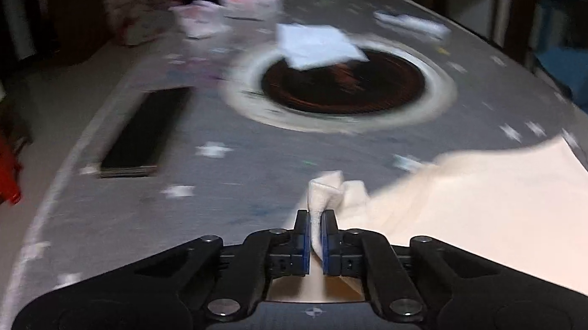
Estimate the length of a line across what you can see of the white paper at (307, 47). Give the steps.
Real size ≈ 13.0 cm
Edges: (279, 47), (357, 47)
Apparent size = 357 − 279 = 78 px
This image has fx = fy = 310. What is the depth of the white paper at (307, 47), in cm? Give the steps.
Distance from the camera = focal length × real size / apparent size = 310 × 13.0 / 78 = 51.7 cm
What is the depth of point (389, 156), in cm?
27.3
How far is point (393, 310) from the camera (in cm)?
5.8
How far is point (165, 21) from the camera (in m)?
2.826
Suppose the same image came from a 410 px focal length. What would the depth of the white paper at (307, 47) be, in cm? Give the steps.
Distance from the camera = focal length × real size / apparent size = 410 × 13.0 / 78 = 68.3 cm
